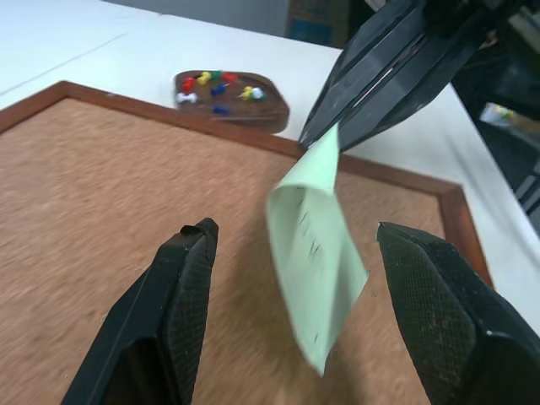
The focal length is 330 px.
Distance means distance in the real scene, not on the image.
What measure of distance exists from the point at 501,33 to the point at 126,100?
0.720 ft

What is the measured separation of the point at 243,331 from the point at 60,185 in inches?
4.70

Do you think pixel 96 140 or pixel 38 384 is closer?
pixel 38 384

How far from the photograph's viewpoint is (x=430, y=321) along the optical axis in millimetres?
70

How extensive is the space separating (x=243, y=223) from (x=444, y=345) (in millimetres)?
113

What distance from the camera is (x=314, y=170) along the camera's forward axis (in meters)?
0.087

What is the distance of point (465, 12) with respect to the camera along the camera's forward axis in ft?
0.359

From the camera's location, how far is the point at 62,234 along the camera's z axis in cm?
14.4

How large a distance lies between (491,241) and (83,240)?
0.694 feet

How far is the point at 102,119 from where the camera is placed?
0.712 ft

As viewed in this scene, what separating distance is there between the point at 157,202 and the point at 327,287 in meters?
0.106

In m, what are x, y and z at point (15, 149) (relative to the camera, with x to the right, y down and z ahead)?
(-0.141, -0.030, 0.181)

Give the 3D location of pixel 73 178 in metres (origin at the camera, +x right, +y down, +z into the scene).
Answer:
(-0.102, -0.014, 0.171)

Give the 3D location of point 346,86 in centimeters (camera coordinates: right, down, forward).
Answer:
(2.3, -3.6, 10.0)

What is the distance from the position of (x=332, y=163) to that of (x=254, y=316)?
7.1cm

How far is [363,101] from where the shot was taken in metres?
0.100

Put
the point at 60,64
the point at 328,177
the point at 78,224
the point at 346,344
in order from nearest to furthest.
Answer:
the point at 328,177 → the point at 346,344 → the point at 78,224 → the point at 60,64

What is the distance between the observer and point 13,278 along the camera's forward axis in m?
0.125

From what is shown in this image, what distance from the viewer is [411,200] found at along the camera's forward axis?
0.202 metres

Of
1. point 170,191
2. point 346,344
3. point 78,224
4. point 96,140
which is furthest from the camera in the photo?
point 96,140

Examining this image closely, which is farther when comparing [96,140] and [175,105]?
[175,105]

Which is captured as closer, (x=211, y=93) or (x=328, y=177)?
(x=328, y=177)

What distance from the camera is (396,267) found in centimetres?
9.4
